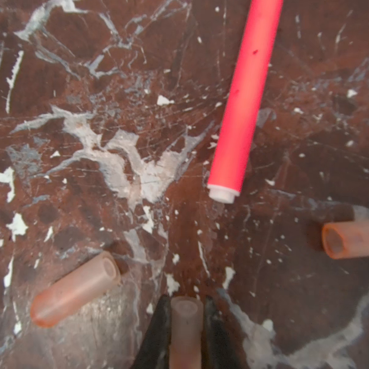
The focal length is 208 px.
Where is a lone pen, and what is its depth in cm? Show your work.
Position in the image: (242, 95)
Edge pixels: (228, 96), (260, 103)
Apparent size = √((260 - 228)² + (103 - 96)²) = 33 px
True size ≈ 1.5 cm
Depth = focal length × true size / apparent size = 208 × 1.5 / 33 = 9.5 cm
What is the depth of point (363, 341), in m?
0.102
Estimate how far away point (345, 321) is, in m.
0.102
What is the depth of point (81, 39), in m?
0.110
